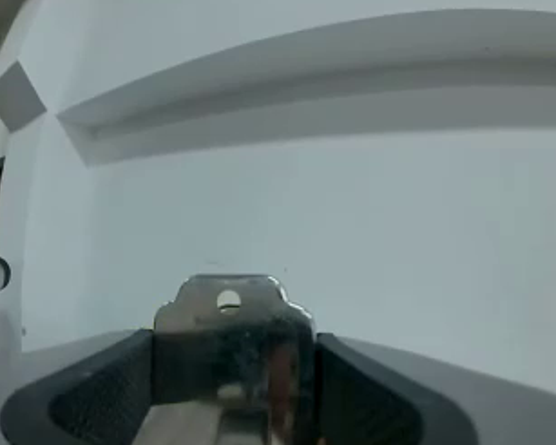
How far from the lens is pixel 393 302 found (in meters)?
0.51

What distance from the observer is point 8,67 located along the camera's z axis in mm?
555

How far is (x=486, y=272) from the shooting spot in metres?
0.46

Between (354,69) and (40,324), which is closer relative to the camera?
(354,69)

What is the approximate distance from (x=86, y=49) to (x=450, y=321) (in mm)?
1242

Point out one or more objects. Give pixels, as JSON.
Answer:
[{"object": "shiny metal clip", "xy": [234, 377]}]

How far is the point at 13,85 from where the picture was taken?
0.61 m

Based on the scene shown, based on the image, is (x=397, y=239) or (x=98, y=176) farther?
(x=98, y=176)

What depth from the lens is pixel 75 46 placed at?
0.70 metres

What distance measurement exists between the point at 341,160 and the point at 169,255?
0.49 metres

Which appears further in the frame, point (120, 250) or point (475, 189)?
point (120, 250)

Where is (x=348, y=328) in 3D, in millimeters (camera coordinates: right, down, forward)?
(143, 212, 534)

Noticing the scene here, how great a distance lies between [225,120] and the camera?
0.66 meters

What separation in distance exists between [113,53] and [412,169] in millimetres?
832

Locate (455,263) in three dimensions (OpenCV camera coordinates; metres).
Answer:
(0.337, 0.080, 0.482)

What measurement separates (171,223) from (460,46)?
78.7cm

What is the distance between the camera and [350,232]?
0.55 m

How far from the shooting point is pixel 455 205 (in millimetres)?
488
